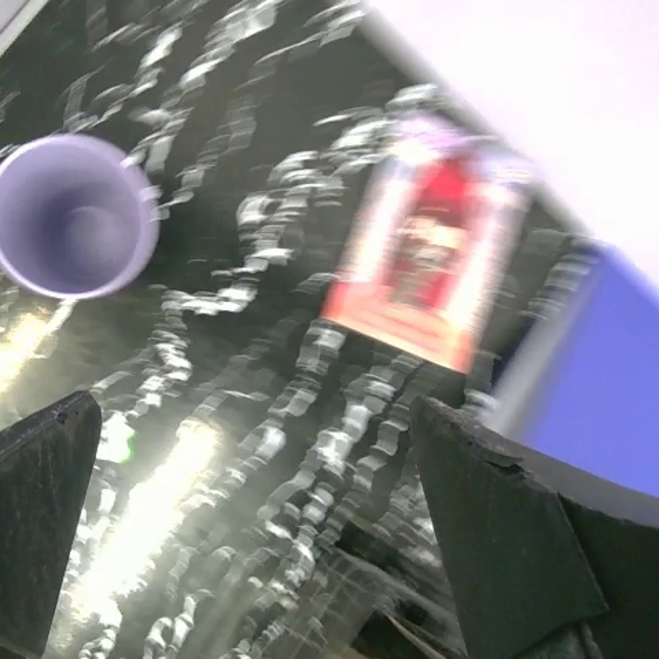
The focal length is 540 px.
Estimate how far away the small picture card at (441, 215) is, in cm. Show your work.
True span ≈ 19.7 cm
Endpoints: (393, 344), (471, 136)
Apparent span = √((471 - 393)² + (344 - 136)²) = 222 px
Distance = focal length × true span / apparent span = 540 × 19.7 / 222 = 47.9 cm
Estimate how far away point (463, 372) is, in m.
0.49
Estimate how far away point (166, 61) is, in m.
0.41
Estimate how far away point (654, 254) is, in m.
0.48
